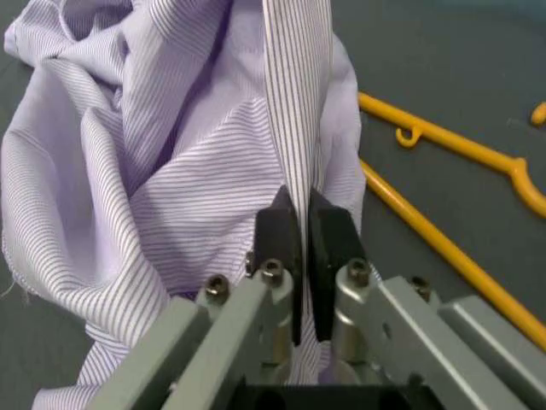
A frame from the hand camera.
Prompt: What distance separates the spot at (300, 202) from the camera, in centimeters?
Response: 12.1 cm from the camera.

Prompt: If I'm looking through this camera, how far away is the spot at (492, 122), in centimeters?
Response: That's 28.2 cm.

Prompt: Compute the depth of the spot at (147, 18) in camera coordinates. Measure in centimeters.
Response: Depth: 16.5 cm.

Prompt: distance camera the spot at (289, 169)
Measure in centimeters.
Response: About 12.4 cm from the camera.

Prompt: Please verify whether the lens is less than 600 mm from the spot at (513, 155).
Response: yes

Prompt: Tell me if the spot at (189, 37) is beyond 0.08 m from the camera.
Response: yes

